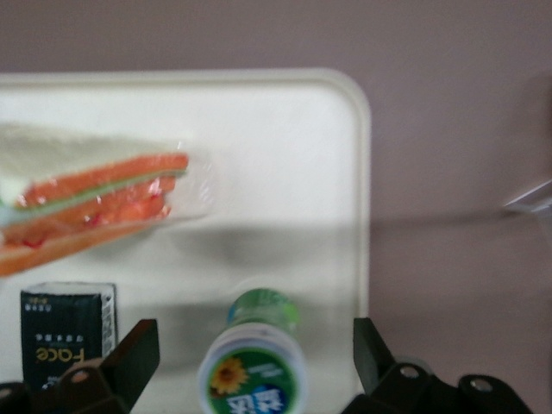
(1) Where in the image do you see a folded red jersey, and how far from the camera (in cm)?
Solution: I can't tell, because I don't see any folded red jersey.
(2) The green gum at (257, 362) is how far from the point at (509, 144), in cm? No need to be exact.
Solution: 23 cm
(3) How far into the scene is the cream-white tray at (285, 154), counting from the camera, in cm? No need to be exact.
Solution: 24 cm
